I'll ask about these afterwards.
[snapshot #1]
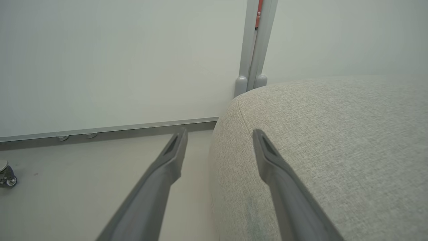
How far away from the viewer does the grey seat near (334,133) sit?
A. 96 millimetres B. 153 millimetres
B
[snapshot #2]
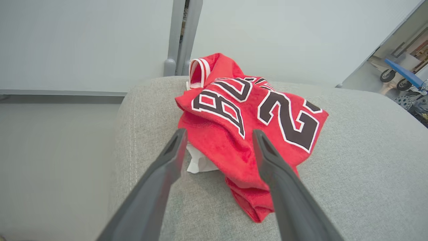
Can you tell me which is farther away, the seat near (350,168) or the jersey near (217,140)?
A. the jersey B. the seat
B
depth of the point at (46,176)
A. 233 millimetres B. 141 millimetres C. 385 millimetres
C
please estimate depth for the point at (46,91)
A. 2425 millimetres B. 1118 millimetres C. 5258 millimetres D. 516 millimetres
D
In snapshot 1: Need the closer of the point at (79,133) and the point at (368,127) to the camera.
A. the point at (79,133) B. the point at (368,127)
B
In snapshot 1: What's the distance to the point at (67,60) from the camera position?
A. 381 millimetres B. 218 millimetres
A
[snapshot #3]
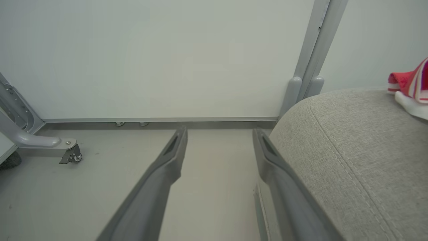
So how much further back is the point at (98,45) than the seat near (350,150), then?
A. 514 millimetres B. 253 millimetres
B
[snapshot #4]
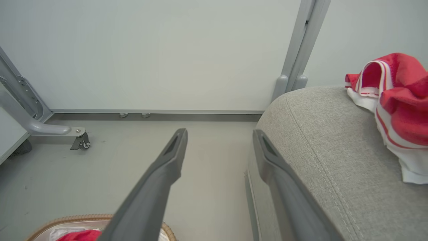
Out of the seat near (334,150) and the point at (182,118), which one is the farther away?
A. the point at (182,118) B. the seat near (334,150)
A
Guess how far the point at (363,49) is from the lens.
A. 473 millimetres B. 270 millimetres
A
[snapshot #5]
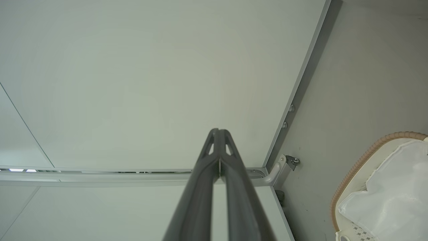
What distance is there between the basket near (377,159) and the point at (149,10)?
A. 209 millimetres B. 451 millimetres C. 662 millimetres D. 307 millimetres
C
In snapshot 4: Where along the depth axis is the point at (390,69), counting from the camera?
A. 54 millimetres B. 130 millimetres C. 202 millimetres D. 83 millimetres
C
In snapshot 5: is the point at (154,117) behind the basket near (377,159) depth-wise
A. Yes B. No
A
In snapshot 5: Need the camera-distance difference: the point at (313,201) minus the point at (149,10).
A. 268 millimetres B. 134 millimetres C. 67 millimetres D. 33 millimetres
B
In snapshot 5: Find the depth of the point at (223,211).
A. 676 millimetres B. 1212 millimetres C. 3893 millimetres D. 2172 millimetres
A
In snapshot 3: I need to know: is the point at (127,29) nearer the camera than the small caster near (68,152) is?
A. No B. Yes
B
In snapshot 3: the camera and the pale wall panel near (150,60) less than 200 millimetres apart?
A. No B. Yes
A
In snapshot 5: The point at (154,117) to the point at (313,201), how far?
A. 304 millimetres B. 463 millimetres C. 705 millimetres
C
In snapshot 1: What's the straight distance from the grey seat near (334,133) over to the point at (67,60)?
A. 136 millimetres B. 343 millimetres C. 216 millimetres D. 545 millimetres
D
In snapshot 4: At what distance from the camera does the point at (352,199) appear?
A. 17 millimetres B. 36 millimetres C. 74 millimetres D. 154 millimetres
D
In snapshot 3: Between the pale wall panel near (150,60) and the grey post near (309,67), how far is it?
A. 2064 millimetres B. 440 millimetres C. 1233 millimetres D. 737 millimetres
B
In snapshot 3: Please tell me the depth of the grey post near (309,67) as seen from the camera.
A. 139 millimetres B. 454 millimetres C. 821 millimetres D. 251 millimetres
B
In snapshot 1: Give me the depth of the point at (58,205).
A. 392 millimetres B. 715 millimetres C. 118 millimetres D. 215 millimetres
A
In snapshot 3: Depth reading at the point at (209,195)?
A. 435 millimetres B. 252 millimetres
A
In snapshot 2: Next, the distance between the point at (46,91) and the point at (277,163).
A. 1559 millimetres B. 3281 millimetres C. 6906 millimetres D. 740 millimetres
D
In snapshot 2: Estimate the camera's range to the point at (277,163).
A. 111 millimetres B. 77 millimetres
B
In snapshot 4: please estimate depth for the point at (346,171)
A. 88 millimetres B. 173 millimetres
B
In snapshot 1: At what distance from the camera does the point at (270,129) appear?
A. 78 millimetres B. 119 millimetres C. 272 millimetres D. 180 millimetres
D
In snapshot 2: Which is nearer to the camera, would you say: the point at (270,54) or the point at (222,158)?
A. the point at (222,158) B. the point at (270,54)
A
